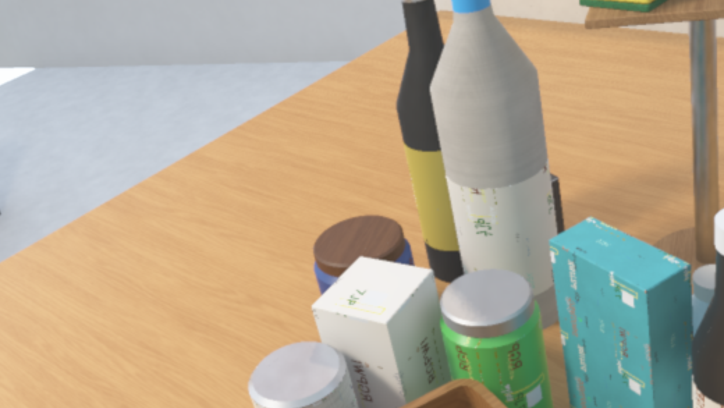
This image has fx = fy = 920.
Can you tell how far point column 334, row 380 is from the camera?
Answer: 655 mm
does point column 705, row 383 sit closer to the lens than the can at column 304, row 400 does
Answer: yes
Is point column 368, row 217 farther from the camera than the box at column 386, row 333, or is it the other way around?
Answer: point column 368, row 217
How much more distant than point column 613, row 270 is point column 361, row 390?
Answer: 139 mm
Which one is more distant from the lens: point column 606, row 336 or point column 391, row 183?
Answer: point column 391, row 183
